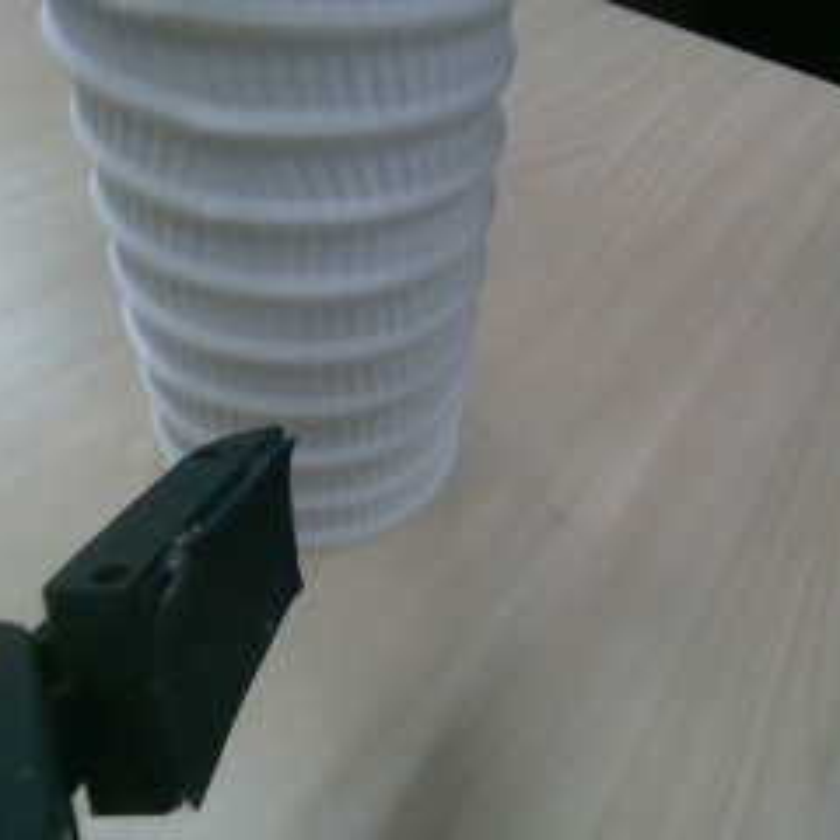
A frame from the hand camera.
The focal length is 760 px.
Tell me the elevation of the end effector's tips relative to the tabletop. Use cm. 7.7 cm.
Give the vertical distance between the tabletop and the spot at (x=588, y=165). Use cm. 0.0 cm.
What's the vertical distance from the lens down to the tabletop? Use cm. 16.2 cm.
